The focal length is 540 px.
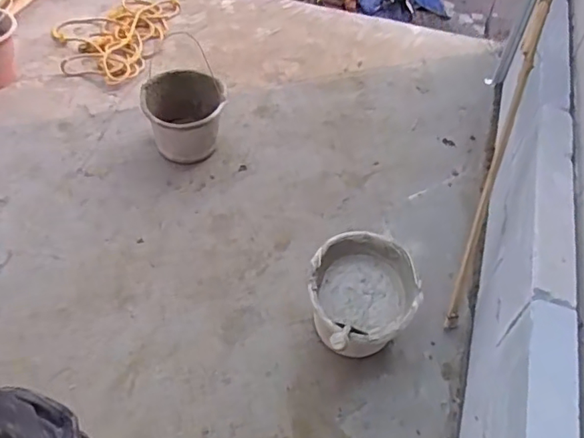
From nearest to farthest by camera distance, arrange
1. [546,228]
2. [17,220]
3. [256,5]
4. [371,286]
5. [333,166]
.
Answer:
1. [546,228]
2. [371,286]
3. [17,220]
4. [333,166]
5. [256,5]

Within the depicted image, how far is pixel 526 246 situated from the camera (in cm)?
108.3

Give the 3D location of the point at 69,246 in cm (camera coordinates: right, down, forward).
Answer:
(-61.9, 7.7, 148.7)

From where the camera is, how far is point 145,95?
1.66 meters

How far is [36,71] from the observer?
82.05 inches

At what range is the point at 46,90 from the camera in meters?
1.96

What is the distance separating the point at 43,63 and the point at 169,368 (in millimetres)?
1436

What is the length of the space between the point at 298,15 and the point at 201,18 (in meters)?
0.43

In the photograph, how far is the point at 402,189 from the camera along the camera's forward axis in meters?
1.73

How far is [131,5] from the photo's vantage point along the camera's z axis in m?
2.36

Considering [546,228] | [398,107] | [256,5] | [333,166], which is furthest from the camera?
[256,5]

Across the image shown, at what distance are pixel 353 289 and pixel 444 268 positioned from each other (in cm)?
35.4

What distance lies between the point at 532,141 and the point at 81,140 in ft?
4.57

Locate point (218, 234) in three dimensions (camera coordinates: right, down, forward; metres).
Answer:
(-0.224, 0.046, 1.626)

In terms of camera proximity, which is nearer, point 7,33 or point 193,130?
point 193,130

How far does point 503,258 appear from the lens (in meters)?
1.23

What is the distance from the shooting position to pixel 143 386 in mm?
1241

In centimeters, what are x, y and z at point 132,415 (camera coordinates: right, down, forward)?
(-35.6, 43.9, 119.5)

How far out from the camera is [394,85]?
210.4 cm

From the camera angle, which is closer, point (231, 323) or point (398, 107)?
point (231, 323)

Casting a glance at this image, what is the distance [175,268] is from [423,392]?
713 millimetres

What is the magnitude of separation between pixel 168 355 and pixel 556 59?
1.24 metres

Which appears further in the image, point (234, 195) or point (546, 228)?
point (234, 195)
